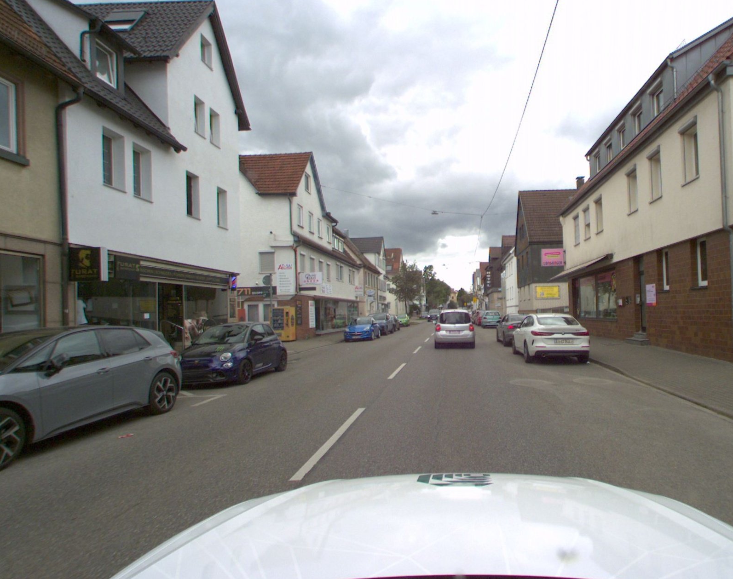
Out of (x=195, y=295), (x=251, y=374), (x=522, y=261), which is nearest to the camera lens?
(x=251, y=374)

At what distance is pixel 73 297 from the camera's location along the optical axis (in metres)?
12.3

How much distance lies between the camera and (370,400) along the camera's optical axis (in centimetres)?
786

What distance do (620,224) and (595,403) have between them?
11619 mm

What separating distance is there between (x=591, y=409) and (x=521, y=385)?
2443 millimetres

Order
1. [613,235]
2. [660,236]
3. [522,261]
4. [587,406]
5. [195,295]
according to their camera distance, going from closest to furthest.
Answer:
[587,406] < [660,236] < [613,235] < [195,295] < [522,261]

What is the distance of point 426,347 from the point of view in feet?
59.8

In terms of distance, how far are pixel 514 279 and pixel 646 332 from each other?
110 ft

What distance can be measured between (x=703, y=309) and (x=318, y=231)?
25490 mm

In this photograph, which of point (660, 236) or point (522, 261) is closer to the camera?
point (660, 236)

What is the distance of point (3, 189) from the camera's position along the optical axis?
429 inches

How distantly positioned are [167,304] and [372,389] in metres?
12.9

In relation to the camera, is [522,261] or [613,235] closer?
[613,235]

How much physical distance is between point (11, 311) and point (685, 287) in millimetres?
16853

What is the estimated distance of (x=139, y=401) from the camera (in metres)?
7.71

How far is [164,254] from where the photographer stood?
15.5 meters

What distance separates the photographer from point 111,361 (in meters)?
7.34

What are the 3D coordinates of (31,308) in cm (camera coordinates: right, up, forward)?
(-737, -46, 1172)

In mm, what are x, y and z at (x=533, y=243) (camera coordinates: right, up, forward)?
(14115, 3779, 35477)

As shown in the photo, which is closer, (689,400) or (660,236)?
(689,400)

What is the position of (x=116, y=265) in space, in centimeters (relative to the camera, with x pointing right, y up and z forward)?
(-652, 61, 1354)

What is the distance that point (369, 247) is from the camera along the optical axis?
190 feet

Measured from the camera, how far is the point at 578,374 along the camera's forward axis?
382 inches
